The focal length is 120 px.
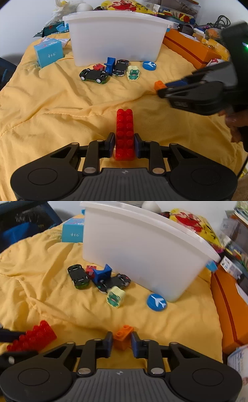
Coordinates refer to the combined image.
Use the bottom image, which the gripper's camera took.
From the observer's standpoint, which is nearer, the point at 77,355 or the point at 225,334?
the point at 77,355

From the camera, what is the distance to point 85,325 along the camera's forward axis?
0.17 meters

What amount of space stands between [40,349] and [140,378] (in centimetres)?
13.8

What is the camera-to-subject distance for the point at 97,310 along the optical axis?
0.626 ft

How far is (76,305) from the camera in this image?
0.609ft

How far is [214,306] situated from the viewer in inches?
11.13

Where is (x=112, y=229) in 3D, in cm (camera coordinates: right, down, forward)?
(-2.0, -12.8, 19.3)

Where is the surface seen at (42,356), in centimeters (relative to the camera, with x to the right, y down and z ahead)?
(-5.1, 3.4, 6.0)

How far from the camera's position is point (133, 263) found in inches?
8.88

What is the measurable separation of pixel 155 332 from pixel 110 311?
79 mm

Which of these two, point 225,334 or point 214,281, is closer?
point 225,334

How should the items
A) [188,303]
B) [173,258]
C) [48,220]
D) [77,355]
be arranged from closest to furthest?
1. [77,355]
2. [173,258]
3. [188,303]
4. [48,220]

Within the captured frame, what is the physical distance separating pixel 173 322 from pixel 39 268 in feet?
0.95

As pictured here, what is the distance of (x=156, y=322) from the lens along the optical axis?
0.20 meters

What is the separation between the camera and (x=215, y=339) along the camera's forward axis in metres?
0.20

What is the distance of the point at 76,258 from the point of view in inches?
10.25

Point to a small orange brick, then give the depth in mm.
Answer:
(123, 337), 148 mm

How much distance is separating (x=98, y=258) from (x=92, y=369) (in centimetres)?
23.6
